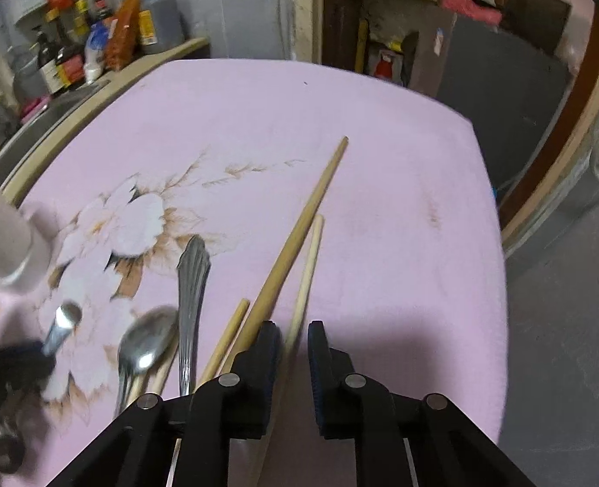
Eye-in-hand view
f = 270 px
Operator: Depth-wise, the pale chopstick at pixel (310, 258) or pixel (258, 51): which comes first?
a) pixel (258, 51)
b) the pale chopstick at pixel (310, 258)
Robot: b) the pale chopstick at pixel (310, 258)
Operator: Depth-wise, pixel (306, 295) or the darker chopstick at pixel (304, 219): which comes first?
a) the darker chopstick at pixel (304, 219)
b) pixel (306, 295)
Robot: b) pixel (306, 295)
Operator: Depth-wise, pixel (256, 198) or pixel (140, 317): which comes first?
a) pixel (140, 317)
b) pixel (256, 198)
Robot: a) pixel (140, 317)
